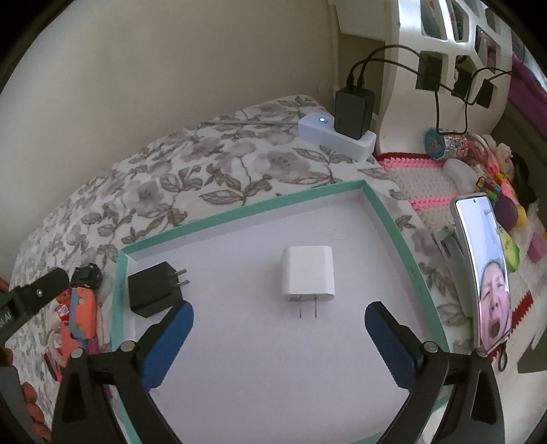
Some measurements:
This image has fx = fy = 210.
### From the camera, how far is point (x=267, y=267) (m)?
0.199m

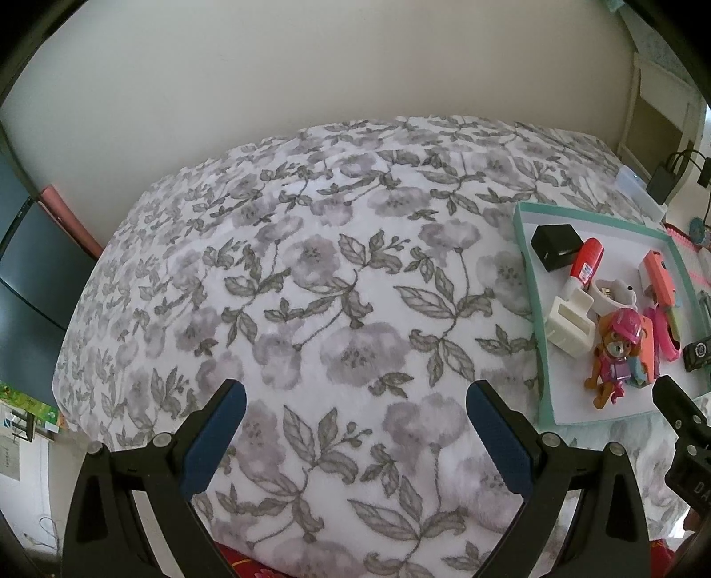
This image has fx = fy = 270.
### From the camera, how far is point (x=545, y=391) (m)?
0.167m

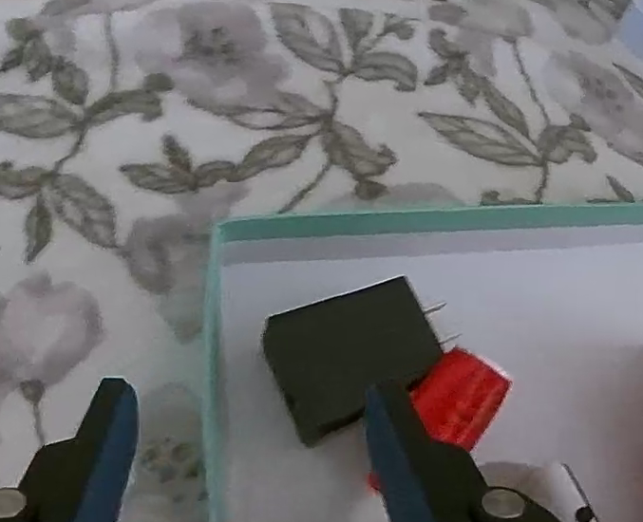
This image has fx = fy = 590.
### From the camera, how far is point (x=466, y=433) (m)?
0.168m

